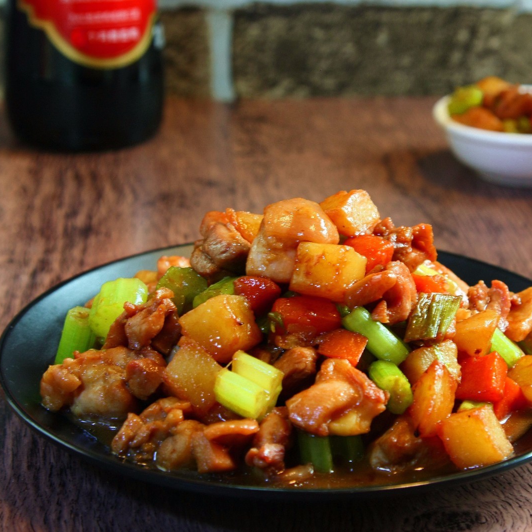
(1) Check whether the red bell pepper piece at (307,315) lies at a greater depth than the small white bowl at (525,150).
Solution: nope
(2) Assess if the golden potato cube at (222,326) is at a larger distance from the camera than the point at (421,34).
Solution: nope
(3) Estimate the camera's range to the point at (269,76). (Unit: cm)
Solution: The point at (269,76) sits about 87.4 centimeters away.
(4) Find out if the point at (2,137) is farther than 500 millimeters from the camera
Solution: yep
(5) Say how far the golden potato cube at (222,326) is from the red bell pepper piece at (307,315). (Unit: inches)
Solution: Close to 1.1 inches.
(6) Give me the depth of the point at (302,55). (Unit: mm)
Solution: Somewhere near 869 millimeters.
